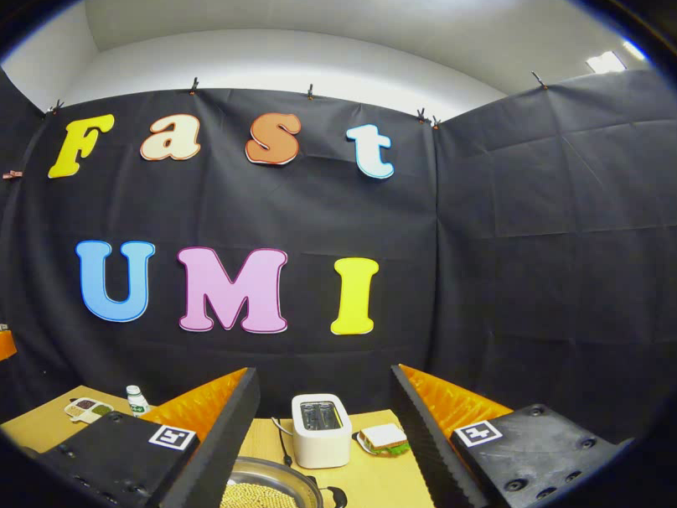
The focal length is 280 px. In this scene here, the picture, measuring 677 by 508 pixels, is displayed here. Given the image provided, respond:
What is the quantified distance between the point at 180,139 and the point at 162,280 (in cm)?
60.3

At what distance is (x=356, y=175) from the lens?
103.2cm

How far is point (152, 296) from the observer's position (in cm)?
74.7

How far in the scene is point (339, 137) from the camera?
103.2cm

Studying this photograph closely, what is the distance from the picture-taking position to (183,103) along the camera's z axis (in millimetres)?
820

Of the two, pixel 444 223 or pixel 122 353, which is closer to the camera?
pixel 122 353

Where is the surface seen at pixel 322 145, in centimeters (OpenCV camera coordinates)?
(-5.7, -49.2, 99.7)

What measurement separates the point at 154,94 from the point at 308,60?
0.860m

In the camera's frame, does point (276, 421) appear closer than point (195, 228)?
Yes

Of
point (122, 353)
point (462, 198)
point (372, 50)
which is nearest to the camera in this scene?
point (122, 353)

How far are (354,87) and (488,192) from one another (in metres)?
0.921

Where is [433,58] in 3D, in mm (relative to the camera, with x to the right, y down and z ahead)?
(785, -1730, 1474)

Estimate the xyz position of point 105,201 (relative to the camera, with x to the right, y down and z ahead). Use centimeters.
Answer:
(-85.6, -21.8, 69.5)

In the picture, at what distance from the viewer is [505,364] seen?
2.464 ft

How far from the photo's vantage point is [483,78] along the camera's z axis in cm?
156.7

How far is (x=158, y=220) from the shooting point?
77.3 centimetres

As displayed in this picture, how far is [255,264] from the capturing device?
86.8 centimetres

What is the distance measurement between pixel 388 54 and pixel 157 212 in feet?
5.912

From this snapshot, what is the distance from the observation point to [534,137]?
0.751 meters

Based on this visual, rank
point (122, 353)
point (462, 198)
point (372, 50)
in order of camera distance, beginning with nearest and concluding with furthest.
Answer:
point (122, 353) → point (462, 198) → point (372, 50)

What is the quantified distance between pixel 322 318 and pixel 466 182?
2.862ft

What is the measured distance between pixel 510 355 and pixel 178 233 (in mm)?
1249

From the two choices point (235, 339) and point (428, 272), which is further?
point (428, 272)
